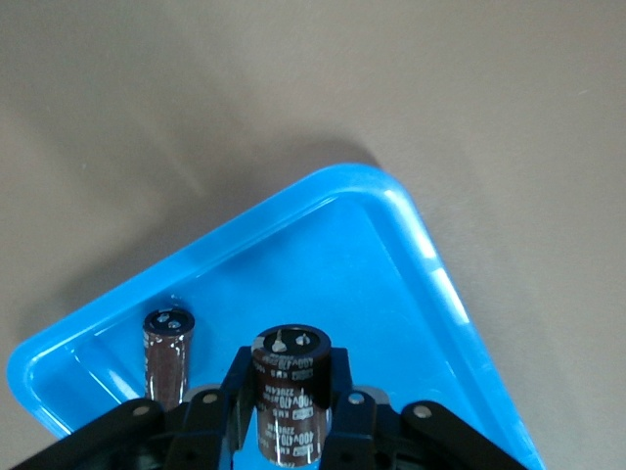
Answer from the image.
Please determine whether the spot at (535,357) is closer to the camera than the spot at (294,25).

No.

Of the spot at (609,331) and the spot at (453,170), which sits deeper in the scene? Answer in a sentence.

For the spot at (609,331) versus the spot at (453,170), the deeper object is the spot at (609,331).

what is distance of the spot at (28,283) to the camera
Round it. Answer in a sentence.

The depth of the spot at (28,283) is 9 inches.

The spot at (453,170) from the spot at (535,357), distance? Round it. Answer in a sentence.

The segment joining the spot at (453,170) and the spot at (535,357) has a length of 6 inches.

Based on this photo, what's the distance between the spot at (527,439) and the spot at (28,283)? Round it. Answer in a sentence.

Measured in 3D, the distance from the spot at (527,439) to the spot at (28,283) is 13 inches.

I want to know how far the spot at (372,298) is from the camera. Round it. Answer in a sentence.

The spot at (372,298) appears at a camera distance of 9 inches.

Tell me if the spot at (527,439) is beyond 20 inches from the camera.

No.

